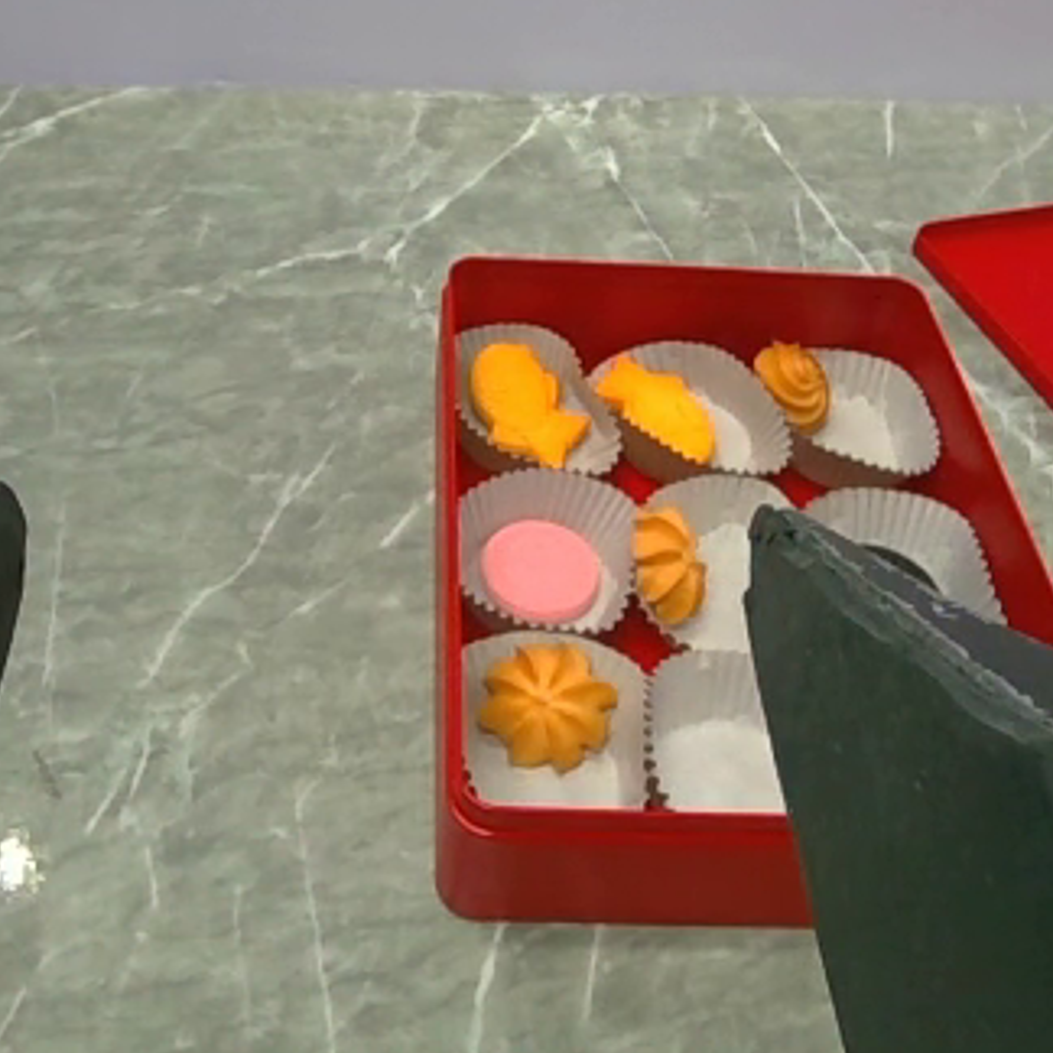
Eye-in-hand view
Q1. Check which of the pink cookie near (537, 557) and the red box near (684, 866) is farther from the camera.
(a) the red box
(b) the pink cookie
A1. (b)

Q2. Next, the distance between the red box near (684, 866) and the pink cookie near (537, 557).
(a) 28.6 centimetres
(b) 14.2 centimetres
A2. (b)

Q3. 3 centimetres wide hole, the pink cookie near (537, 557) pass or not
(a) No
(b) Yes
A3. (a)

